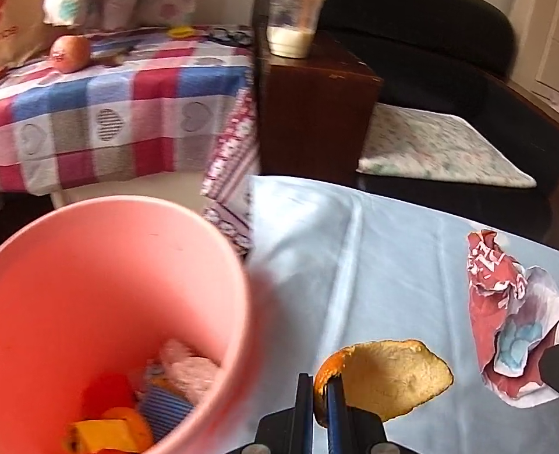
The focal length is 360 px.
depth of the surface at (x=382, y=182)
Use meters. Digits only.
0.638
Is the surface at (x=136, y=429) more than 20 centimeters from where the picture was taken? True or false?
true
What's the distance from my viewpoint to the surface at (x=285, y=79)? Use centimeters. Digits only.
51.7
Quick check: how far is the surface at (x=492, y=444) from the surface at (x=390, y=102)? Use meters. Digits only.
0.986
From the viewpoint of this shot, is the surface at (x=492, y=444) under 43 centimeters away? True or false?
true
